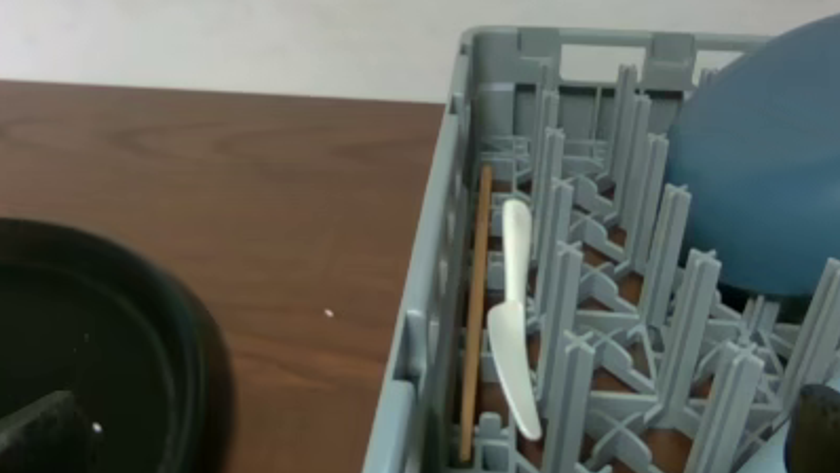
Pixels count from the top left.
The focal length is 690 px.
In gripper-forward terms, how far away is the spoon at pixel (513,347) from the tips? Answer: About 7.3 in along the axis.
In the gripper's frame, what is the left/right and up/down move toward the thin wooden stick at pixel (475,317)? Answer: It's 0.7 in right and 4.8 in down in the gripper's frame.
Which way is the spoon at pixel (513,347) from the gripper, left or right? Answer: Right, I think.
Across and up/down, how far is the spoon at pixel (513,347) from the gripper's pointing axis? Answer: The in-plane displacement from the gripper axis to the spoon at pixel (513,347) amounts to 1.3 in right and 4.8 in down.
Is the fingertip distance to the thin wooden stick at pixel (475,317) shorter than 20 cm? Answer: No
